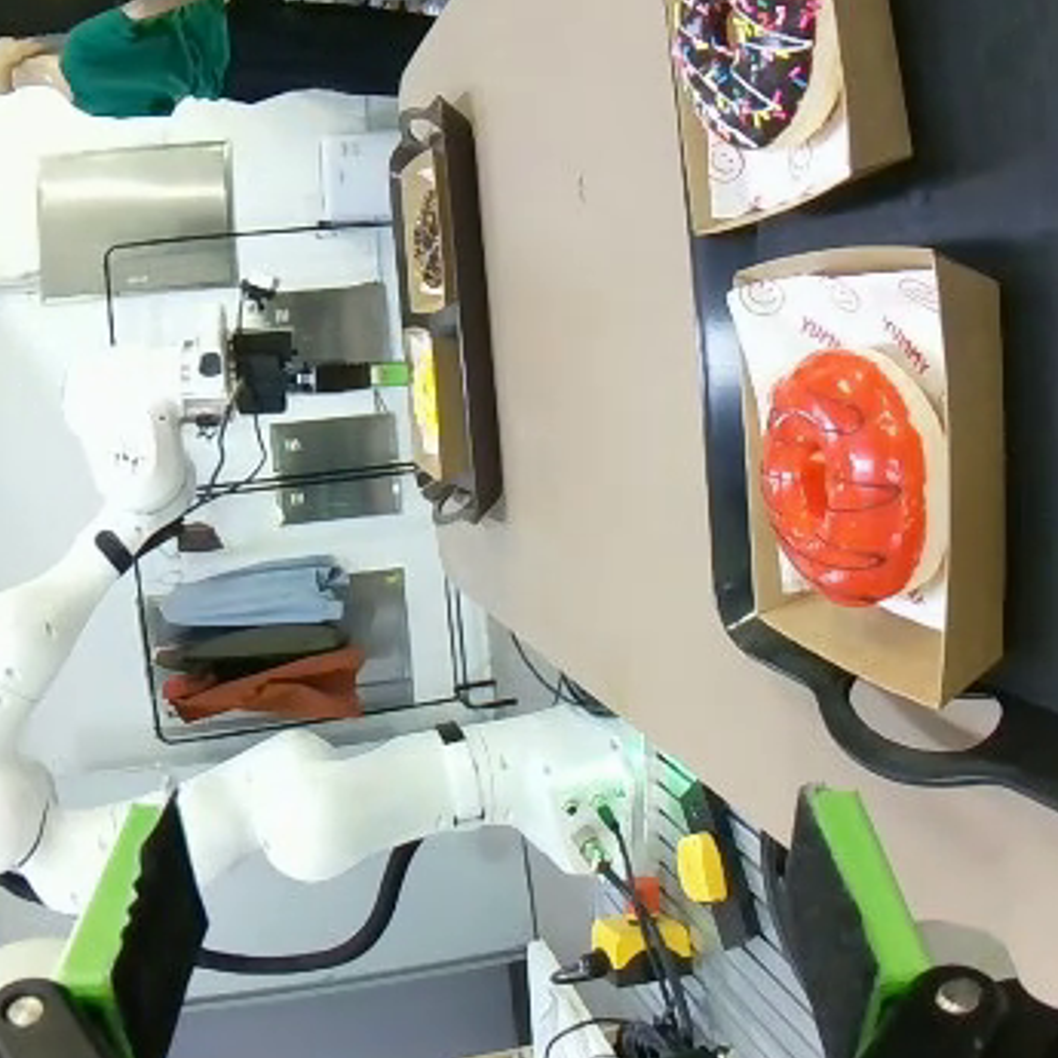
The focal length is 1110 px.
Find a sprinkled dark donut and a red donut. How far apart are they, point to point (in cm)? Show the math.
Sprinkled dark donut: pixel (746, 1), depth ≈ 37.3 cm
Red donut: pixel (854, 446), depth ≈ 35.0 cm
Difference across the image ≈ 16.8 cm
Depth difference = 37.3 − 35.0 = 2.3 cm
Straight-line distance = √(difference across the image² + depth difference²) = √(16.8² + 2.3²) = 17.0 cm
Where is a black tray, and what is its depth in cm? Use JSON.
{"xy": [1053, 179], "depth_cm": 28.8}
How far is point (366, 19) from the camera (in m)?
2.951
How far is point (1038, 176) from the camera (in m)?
0.295
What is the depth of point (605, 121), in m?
0.628
